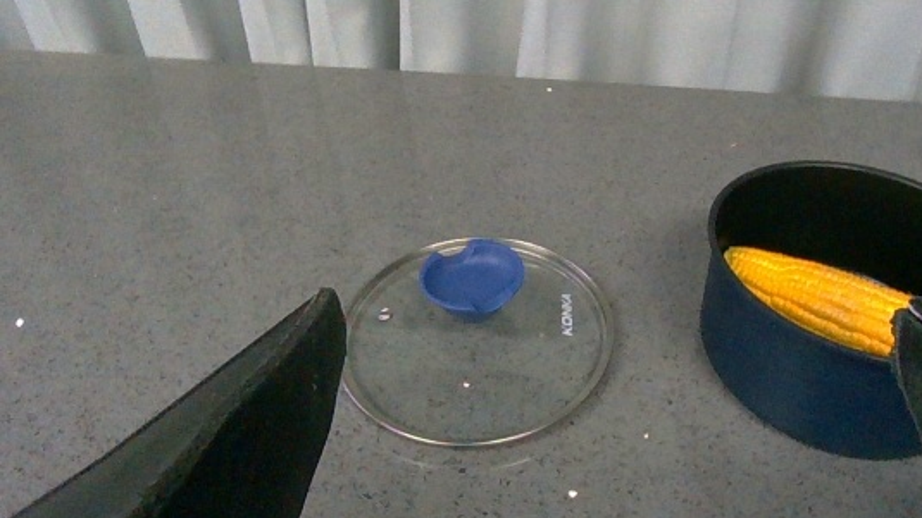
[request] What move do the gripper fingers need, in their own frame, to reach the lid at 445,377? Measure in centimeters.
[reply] left: 7 centimeters / down: 23 centimeters / forward: 20 centimeters
